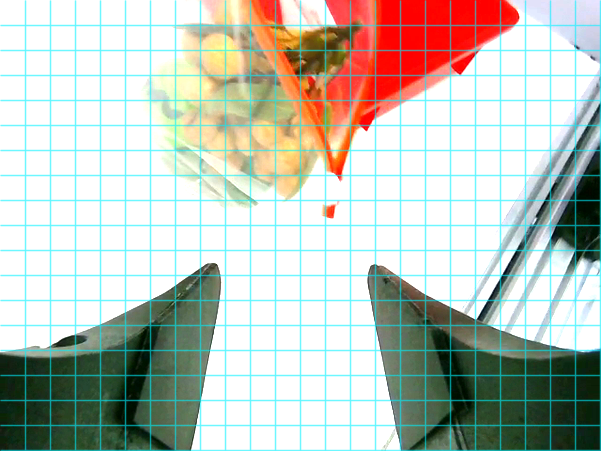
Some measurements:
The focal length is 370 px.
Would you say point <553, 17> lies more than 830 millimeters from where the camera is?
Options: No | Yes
No
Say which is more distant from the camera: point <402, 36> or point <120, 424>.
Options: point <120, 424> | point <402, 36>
point <402, 36>
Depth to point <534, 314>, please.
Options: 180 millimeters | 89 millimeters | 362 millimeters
362 millimeters
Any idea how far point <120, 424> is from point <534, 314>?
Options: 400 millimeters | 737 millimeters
400 millimeters
